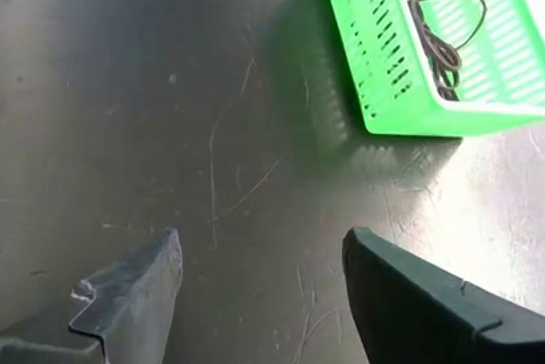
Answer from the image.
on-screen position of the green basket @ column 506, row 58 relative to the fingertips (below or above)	above
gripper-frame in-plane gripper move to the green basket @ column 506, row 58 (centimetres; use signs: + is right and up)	[+15.8, +3.3]
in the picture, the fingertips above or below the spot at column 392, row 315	above
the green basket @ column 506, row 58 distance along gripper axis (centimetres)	17.6
